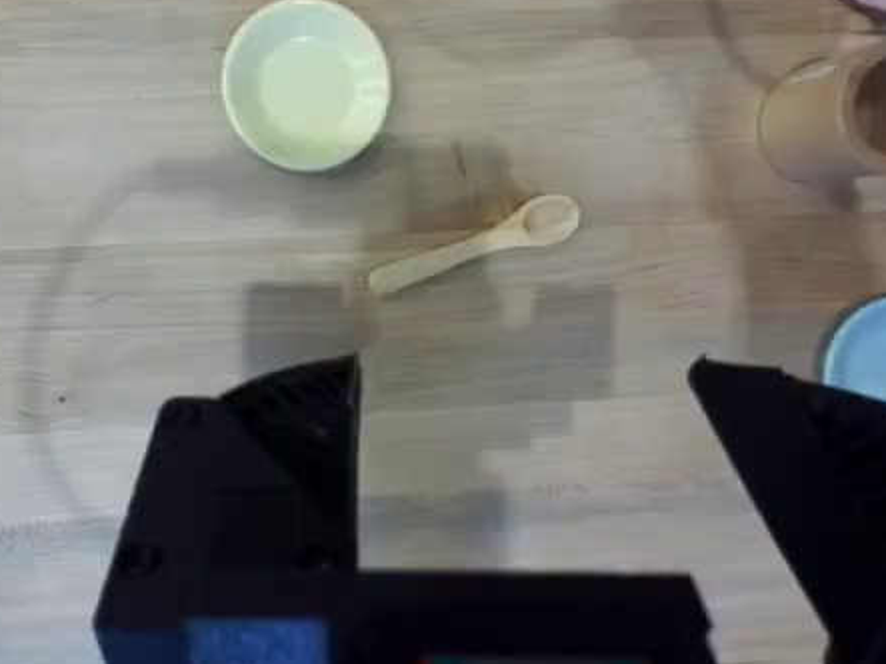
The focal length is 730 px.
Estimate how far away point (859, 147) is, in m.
0.321
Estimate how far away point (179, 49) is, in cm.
35.1
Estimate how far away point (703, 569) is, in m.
0.401
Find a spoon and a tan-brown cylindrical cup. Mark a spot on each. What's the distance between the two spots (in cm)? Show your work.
Spoon: pixel (541, 225), depth ≈ 36.9 cm
Tan-brown cylindrical cup: pixel (875, 105), depth ≈ 35.1 cm
Offset in the image plane ≈ 16.7 cm
Depth offset = 36.9 - 35.1 = 1.8 cm
Straight-line distance = √(offset in the image plane² + depth offset²) = √(16.7² + 1.8²) = 16.8 cm
